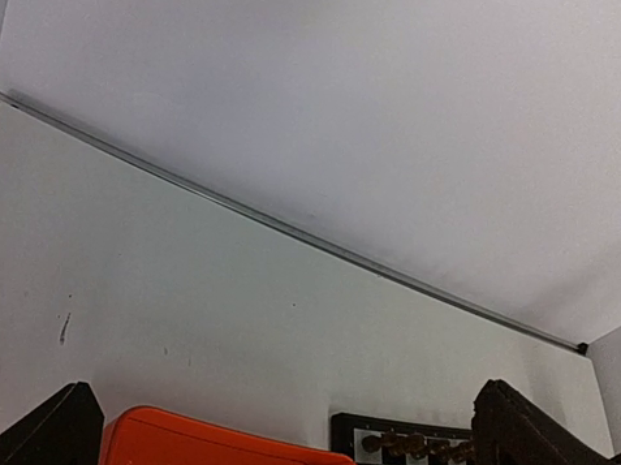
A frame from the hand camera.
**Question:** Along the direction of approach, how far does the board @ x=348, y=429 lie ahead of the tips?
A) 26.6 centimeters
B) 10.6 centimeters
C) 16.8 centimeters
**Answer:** C

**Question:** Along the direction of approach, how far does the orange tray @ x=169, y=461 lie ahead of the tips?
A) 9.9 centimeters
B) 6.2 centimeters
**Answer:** A

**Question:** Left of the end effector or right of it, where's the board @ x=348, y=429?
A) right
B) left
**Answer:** A

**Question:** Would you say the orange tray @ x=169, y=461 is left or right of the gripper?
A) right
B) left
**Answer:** B

